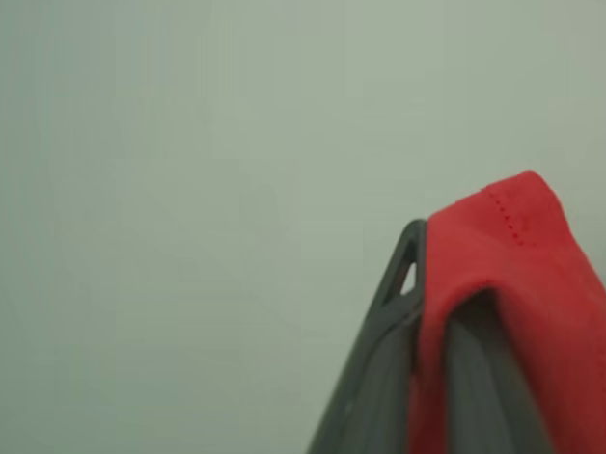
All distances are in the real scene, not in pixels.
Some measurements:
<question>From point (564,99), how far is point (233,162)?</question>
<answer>18.9 inches</answer>
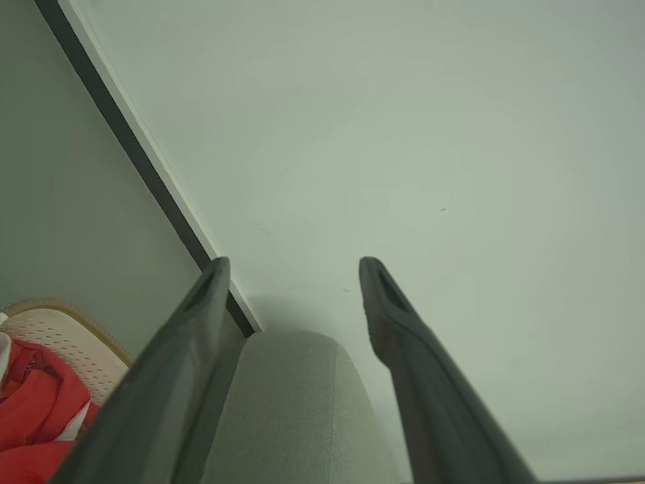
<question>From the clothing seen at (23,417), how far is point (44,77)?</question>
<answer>19.5 inches</answer>
